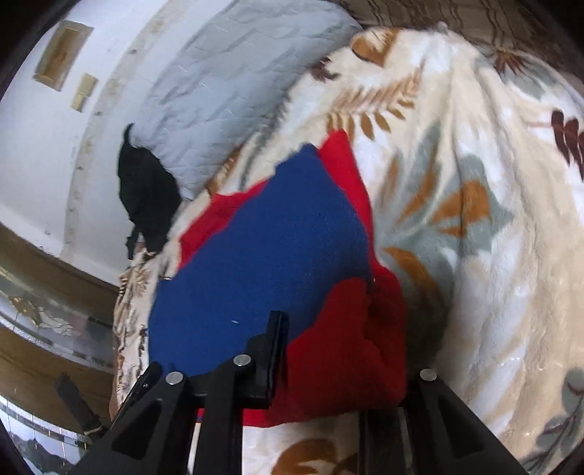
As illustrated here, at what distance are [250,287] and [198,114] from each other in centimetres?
42.2

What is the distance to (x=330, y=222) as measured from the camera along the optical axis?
0.500 ft

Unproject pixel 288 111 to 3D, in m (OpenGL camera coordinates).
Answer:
(-0.014, 0.260, -0.343)

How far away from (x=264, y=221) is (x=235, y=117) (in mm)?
305

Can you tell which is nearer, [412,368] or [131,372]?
[412,368]

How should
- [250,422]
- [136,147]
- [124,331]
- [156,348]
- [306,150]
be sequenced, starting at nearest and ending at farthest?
[250,422], [306,150], [156,348], [136,147], [124,331]

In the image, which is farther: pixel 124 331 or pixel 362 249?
pixel 124 331

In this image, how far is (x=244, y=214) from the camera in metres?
0.24

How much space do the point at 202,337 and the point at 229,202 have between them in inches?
6.94

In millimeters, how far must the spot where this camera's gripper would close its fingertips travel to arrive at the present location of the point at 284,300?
23

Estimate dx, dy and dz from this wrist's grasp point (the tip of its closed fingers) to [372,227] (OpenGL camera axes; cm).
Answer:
(5.0, 5.6, -1.3)

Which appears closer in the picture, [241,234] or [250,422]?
[250,422]

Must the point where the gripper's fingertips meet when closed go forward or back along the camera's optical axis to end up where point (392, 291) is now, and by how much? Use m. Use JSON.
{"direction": "back", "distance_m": 0.023}

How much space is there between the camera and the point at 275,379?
0.07 meters

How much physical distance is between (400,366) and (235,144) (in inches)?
18.19

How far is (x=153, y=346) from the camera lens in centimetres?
29.7

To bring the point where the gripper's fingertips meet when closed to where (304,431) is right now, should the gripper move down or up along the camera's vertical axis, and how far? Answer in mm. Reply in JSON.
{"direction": "down", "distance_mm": 77}

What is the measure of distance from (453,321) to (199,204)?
0.51 m

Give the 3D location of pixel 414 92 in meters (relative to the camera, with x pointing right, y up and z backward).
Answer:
(0.120, 0.166, -0.158)

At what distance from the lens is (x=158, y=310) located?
330 mm

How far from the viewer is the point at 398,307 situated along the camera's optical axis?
9.7cm

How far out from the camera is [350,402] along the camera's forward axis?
0.06 metres

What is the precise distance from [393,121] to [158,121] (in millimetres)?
533

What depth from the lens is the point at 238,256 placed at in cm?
20.8

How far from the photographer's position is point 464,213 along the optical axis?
9.1 centimetres

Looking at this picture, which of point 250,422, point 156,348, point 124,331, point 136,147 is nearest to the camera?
point 250,422

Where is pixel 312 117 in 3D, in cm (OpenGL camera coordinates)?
(2.4, 19.8, -27.6)
